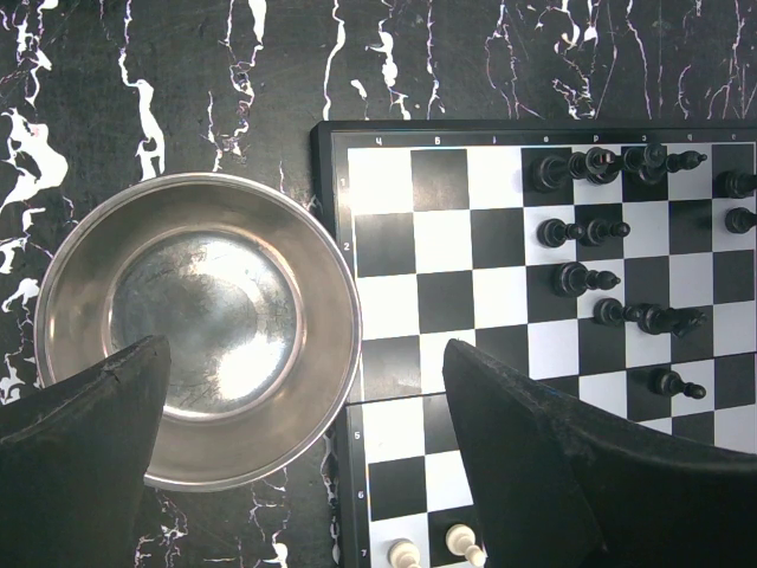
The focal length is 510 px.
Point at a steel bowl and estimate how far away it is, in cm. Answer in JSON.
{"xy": [198, 263], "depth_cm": 25.4}
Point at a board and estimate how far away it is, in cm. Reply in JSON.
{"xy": [434, 212], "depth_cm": 26.5}
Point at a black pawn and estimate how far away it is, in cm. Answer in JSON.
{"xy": [744, 219], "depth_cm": 29.7}
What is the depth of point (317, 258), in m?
0.240
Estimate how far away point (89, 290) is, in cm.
23.4
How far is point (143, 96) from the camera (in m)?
0.249
